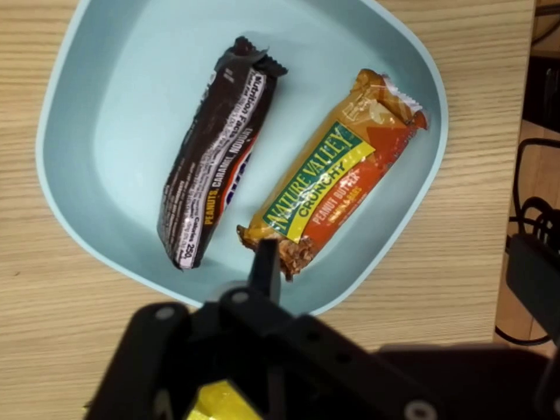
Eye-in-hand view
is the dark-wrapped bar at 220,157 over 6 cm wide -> No.
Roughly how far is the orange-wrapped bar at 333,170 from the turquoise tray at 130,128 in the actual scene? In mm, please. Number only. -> 115
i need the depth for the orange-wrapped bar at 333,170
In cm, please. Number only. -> 21.9
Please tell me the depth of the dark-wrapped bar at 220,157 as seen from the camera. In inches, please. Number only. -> 8.4
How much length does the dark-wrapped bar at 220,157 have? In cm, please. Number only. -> 11.9
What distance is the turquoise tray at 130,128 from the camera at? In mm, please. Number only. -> 236
